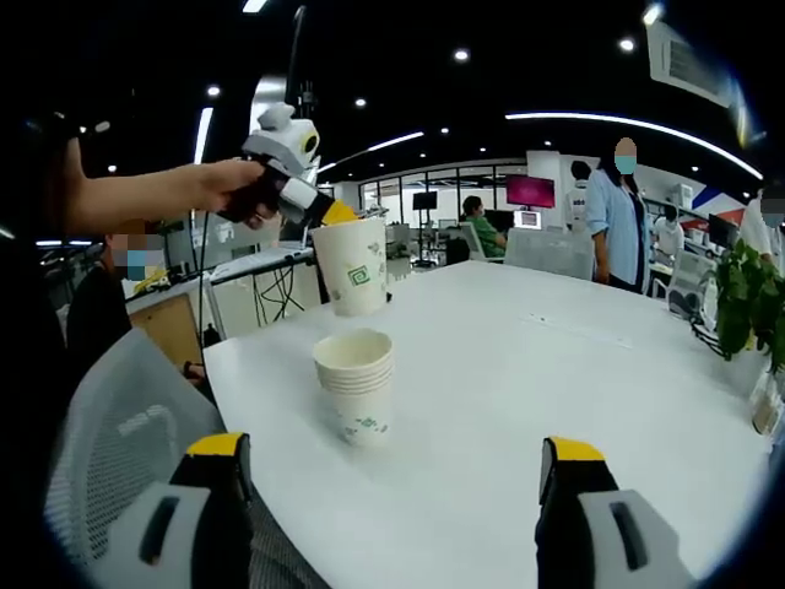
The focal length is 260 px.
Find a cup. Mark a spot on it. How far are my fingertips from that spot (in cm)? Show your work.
Where the fingertips would meet: at (415, 418), depth ≈ 12.8 cm
Cup: at (350, 248), depth ≈ 20.6 cm
Forward = object depth - fingertip depth = 20.6 - 12.8 = 7.8 cm
Right of the fingertips ≈ -4.8 cm
Down from the fingertips ≈ -10.9 cm
Total distance = √(forward² + right² + down²) = √(7.8² + (-4.8)² + (-10.9)²) = 14.2 cm
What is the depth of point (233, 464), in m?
0.067
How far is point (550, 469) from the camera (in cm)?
7.2
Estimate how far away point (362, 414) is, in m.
0.219
